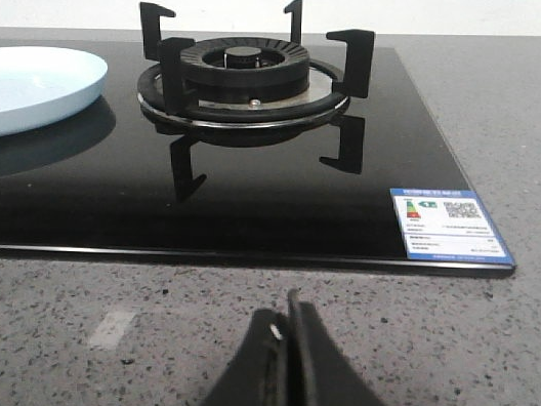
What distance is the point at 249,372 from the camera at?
8 centimeters from the camera.
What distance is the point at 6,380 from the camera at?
18 centimeters from the camera.
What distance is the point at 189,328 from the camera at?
20 centimeters from the camera.
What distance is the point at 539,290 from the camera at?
22 centimeters from the camera.
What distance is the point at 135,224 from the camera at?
25 centimeters from the camera.
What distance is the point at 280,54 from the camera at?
43 centimeters from the camera.
